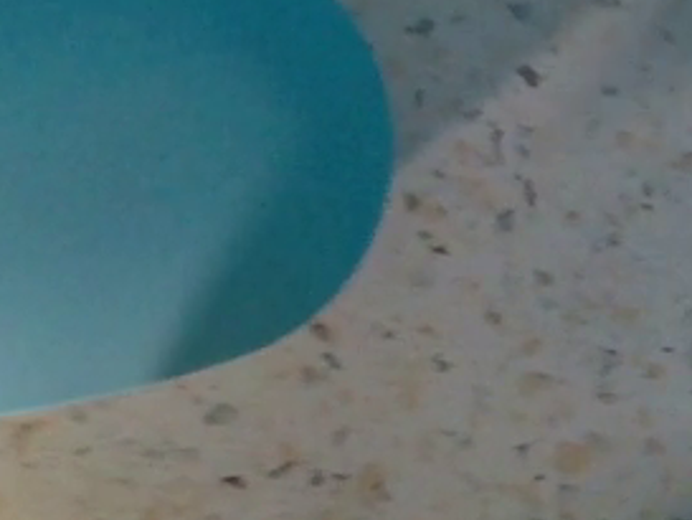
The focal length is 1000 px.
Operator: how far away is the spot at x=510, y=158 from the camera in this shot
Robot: around 11.9 cm
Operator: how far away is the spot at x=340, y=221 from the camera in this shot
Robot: around 9.0 cm
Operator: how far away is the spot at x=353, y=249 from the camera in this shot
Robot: around 9.1 cm
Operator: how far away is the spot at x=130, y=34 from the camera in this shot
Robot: around 8.4 cm
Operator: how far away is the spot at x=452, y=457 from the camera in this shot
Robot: around 12.1 cm
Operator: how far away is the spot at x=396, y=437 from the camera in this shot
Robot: around 11.9 cm
